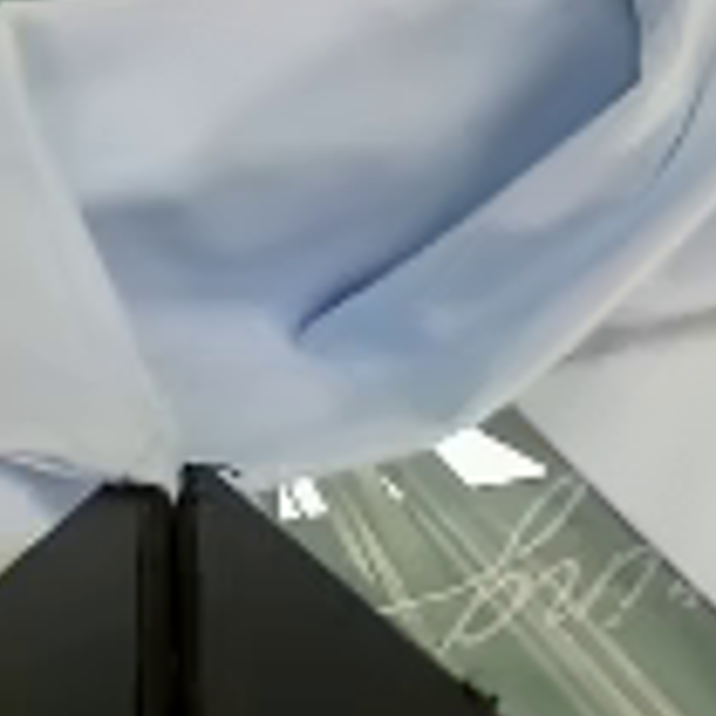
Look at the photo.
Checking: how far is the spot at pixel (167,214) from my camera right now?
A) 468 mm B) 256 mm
B
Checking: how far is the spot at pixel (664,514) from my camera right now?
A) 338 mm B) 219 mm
A
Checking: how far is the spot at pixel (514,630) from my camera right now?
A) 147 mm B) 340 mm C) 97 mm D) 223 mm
B
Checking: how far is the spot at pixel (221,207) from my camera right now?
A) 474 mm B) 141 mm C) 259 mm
C
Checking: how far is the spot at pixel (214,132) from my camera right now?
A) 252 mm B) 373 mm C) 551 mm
A
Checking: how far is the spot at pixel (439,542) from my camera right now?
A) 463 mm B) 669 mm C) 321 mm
C
